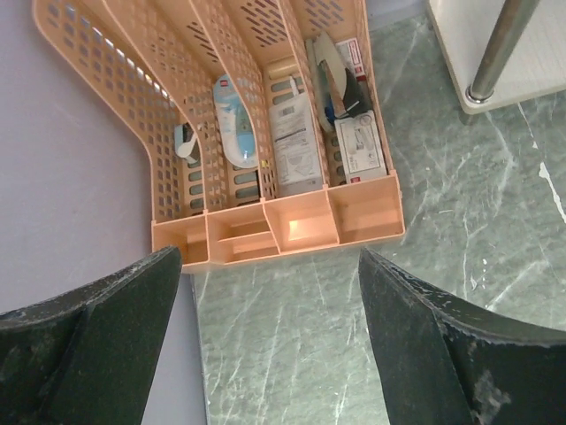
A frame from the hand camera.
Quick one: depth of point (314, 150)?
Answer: approximately 497mm
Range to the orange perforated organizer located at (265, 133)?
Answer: approximately 515mm
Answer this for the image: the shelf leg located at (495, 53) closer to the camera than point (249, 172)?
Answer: yes
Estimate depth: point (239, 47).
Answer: approximately 468mm
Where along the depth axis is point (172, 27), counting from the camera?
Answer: approximately 460mm
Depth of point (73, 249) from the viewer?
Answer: approximately 364mm
